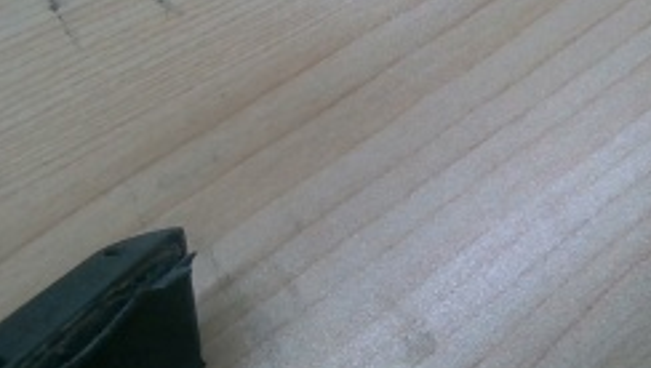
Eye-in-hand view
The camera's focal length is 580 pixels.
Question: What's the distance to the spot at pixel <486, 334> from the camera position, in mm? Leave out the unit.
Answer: 94

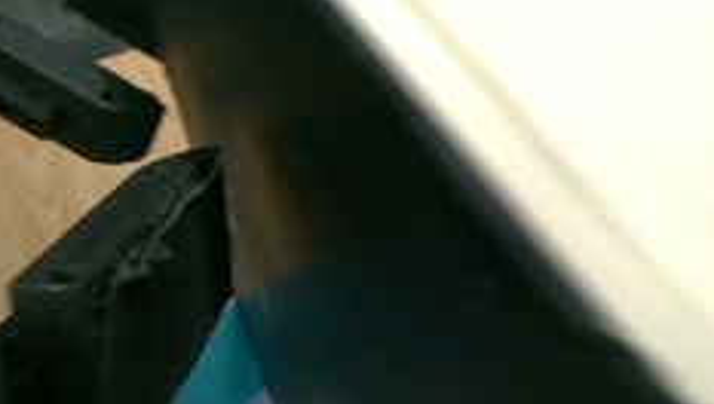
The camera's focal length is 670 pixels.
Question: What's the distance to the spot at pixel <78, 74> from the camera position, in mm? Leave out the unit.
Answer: 141

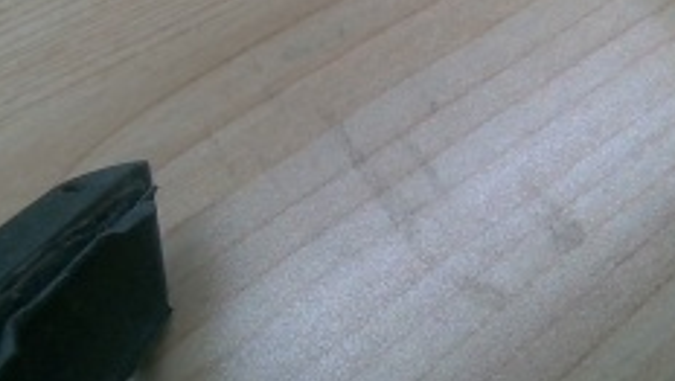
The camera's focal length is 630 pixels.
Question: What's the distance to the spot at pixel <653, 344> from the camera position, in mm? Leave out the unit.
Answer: 92

